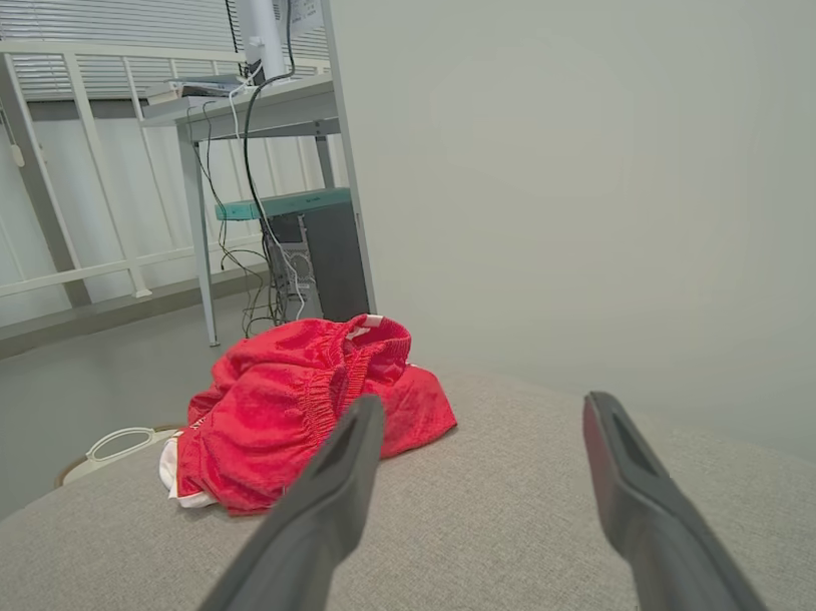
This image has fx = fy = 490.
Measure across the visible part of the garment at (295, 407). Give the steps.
Real size: about 22.2 cm
Edges: (158, 465), (408, 361)
Size in the image = sqrt((408 - 158)^2 + (465 - 361)^2) = 271 px
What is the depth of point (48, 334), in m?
2.159
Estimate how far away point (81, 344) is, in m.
2.205
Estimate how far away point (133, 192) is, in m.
2.240
